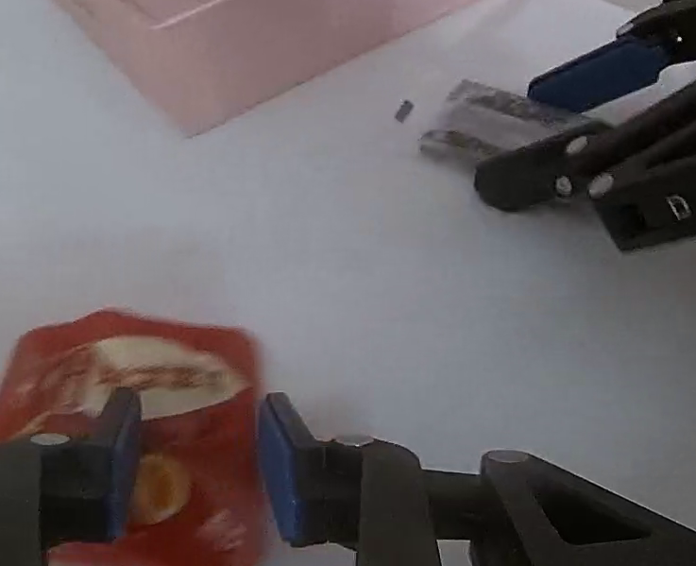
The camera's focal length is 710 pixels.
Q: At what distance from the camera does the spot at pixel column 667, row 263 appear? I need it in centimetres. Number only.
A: 21.0
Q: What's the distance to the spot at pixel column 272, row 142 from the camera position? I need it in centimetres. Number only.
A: 25.7
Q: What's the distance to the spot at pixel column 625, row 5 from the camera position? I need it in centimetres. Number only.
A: 44.7
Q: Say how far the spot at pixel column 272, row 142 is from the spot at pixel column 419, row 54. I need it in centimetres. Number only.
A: 8.1
